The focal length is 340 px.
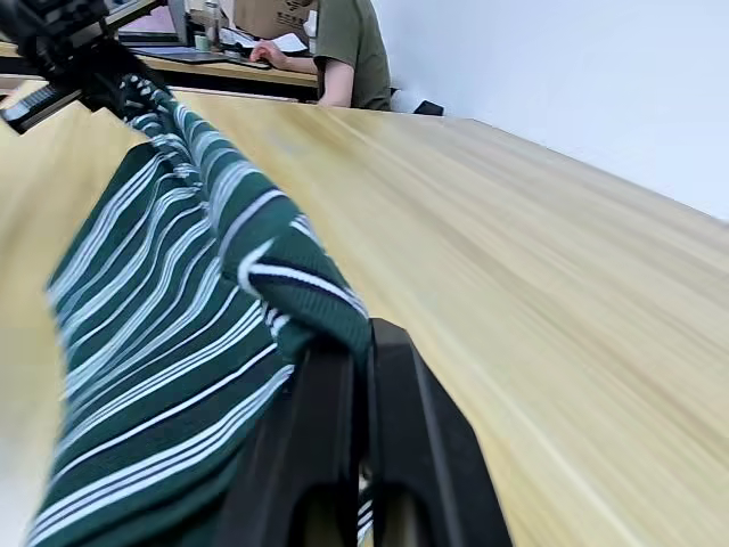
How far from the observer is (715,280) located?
0.404 metres

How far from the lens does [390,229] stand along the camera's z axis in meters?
0.392

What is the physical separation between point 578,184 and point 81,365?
75.0cm

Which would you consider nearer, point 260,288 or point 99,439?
point 260,288

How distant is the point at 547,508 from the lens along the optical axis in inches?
6.83

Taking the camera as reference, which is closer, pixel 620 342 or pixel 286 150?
pixel 620 342

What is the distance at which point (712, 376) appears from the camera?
267 mm

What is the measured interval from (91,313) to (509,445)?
0.273 meters

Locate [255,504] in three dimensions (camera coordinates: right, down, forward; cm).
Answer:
(-1.6, 3.1, 5.2)

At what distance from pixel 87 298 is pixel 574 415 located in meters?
0.331

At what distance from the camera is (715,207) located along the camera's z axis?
0.577 meters

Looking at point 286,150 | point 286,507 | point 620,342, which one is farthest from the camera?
point 286,150

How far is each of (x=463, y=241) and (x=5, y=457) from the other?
395mm

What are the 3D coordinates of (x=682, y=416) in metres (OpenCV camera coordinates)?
(0.215, 0.082, 0.231)

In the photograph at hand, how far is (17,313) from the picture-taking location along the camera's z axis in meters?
0.229

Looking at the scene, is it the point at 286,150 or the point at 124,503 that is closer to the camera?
the point at 124,503

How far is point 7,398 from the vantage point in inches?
7.32

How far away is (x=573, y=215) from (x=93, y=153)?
0.651m

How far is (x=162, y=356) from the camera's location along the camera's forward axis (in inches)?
7.88

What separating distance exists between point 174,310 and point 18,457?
0.102 metres

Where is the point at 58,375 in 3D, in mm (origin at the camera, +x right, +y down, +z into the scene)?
(-177, 47, 200)

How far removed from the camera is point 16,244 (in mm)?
278

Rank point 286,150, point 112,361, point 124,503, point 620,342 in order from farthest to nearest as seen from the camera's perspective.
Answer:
1. point 286,150
2. point 620,342
3. point 112,361
4. point 124,503
